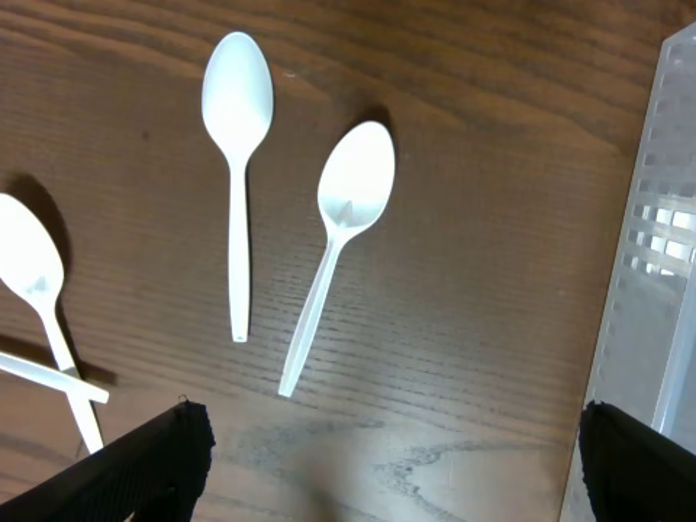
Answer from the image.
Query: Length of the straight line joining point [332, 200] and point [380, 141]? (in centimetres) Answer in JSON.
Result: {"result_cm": 4.0}
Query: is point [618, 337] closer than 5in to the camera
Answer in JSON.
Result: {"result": false}
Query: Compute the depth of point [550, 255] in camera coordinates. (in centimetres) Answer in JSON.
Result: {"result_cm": 26.3}
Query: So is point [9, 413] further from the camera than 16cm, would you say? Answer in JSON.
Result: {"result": true}
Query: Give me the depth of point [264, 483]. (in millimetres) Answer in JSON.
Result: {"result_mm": 305}
